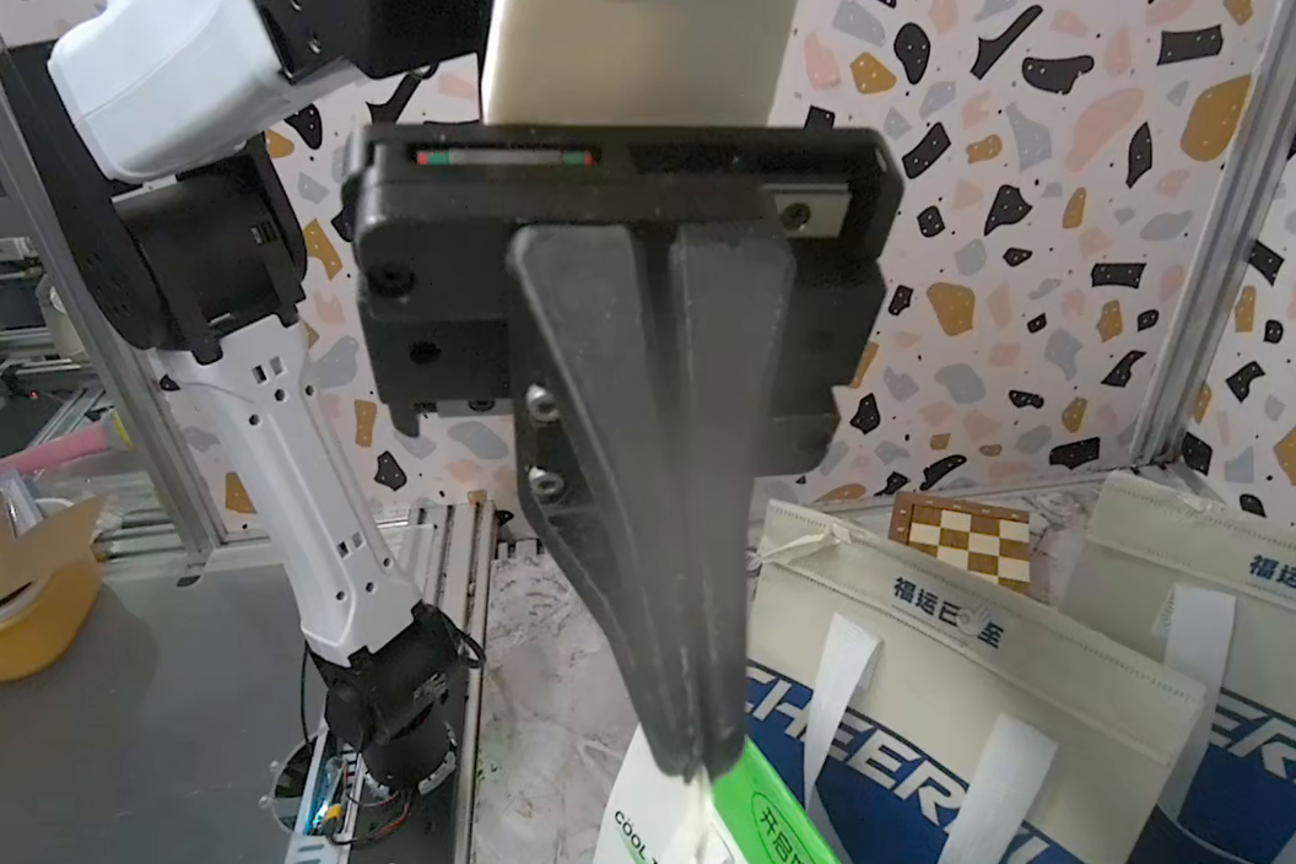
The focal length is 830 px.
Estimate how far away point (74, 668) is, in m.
0.725
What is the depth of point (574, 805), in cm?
59.6
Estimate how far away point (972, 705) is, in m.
0.371
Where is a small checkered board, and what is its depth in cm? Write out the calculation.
Pixel: (972, 534)
Endpoints: (890, 529), (1030, 552)
Size in pixels = √((1030 − 890)² + (552 − 529)²) = 142 px
Physical size ≈ 12.0 cm
Depth = focal length × physical size ÷ size in pixels = 830 × 12.0 ÷ 142 = 70.1 cm
